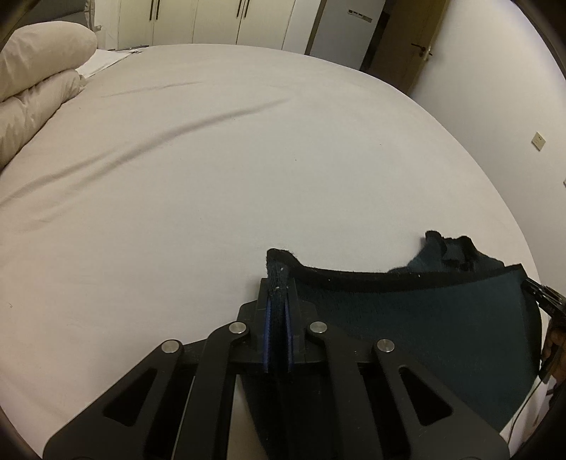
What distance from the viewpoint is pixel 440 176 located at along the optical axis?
291mm

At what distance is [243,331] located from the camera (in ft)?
0.25

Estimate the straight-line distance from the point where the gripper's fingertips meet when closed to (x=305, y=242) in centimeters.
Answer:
4.2

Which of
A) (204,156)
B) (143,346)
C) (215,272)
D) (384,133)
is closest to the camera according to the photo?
(143,346)

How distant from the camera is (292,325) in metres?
0.08

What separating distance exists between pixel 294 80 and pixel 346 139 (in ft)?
0.90

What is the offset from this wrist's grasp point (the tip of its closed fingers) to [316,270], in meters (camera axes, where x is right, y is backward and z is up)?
(0.023, -0.001, 0.011)

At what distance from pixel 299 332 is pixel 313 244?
0.278ft

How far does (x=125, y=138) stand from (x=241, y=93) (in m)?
0.20

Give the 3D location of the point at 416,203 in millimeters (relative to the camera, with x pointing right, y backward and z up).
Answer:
(161, -217, 33)

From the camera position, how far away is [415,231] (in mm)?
190

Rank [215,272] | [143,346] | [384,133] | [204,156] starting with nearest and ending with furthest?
[143,346] < [215,272] < [204,156] < [384,133]

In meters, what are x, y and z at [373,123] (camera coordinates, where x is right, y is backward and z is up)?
(0.175, -0.340, 0.200)

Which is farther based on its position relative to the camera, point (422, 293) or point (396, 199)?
point (396, 199)

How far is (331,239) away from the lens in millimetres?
162

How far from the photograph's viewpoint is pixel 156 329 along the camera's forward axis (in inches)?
3.93

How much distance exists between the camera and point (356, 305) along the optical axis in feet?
0.43

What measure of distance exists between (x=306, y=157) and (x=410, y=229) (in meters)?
0.13

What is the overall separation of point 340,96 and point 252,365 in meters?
0.51

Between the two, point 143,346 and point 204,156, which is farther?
point 204,156

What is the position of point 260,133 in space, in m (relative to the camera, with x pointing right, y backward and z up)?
(-0.021, -0.232, 0.113)

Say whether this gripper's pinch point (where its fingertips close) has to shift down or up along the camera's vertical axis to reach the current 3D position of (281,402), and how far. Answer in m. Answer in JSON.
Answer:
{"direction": "down", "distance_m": 0.045}

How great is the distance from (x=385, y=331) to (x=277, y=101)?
1.104 ft

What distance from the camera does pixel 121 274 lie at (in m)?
0.11

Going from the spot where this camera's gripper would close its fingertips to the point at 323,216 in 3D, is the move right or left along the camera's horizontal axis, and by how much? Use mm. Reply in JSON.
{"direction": "right", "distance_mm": 37}

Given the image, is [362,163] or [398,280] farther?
[362,163]

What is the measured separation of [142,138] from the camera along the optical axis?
0.19 m
